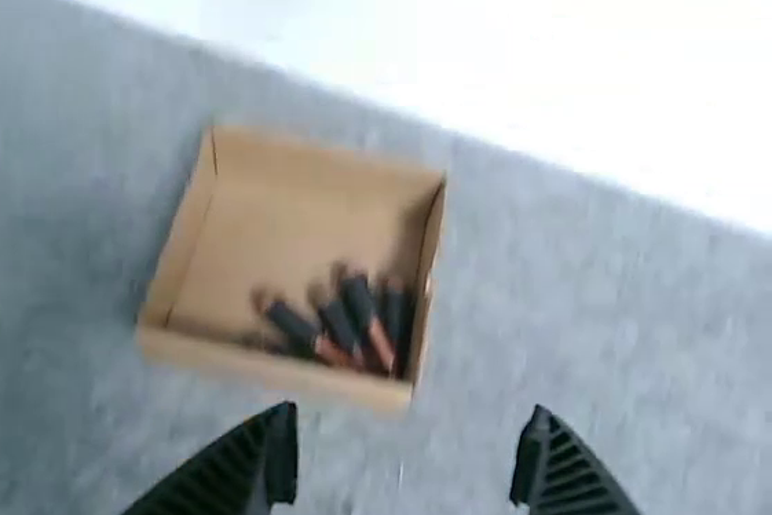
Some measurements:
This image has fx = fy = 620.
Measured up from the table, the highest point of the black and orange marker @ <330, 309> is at 2.0 cm.
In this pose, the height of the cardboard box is 5.2 cm.
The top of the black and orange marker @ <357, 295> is 2.8 cm above the table.
